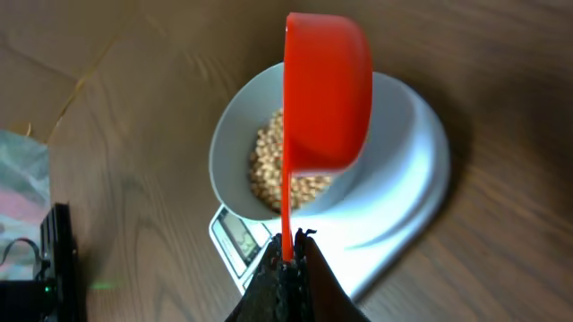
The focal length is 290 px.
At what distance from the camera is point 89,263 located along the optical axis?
45.8cm

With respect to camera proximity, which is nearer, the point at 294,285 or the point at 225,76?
the point at 294,285

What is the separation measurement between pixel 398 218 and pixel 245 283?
0.491 feet

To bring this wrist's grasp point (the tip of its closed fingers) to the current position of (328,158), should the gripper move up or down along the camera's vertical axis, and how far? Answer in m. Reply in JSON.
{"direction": "up", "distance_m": 0.035}

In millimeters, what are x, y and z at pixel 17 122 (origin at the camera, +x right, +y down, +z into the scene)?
(-718, -101, 776)

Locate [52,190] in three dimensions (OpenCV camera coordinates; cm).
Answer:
(-53.3, 7.3, 66.3)

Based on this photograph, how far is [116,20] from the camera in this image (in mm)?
756

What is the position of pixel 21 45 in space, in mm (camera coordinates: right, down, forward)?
(-628, -275, 691)

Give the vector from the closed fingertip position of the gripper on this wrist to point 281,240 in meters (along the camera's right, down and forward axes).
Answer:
(0.000, -0.012, -0.011)

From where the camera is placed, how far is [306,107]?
0.293 ft

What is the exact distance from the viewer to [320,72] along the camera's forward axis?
89mm

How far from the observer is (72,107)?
77.9 centimetres

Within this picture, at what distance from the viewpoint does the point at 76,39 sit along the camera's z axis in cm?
73.6

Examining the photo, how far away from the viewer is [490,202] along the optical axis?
0.614 ft

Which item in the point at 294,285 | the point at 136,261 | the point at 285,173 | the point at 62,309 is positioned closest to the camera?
the point at 294,285

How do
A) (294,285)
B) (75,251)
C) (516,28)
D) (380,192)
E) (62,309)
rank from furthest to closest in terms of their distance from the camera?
(75,251), (62,309), (516,28), (380,192), (294,285)

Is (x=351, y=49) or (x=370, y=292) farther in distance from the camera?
(x=370, y=292)

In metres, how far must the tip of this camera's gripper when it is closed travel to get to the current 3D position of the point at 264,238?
0.165

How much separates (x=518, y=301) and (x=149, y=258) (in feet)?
1.234

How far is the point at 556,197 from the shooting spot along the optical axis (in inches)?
6.68

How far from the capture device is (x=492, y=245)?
0.179 meters

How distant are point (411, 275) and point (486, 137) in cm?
11.0

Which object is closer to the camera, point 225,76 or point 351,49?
point 351,49

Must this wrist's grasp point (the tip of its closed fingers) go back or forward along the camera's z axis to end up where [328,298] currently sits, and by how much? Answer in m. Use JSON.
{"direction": "back", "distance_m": 0.034}

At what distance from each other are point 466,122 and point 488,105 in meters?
0.018

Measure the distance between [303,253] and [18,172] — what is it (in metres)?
1.101

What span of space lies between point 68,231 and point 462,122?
63.8 centimetres
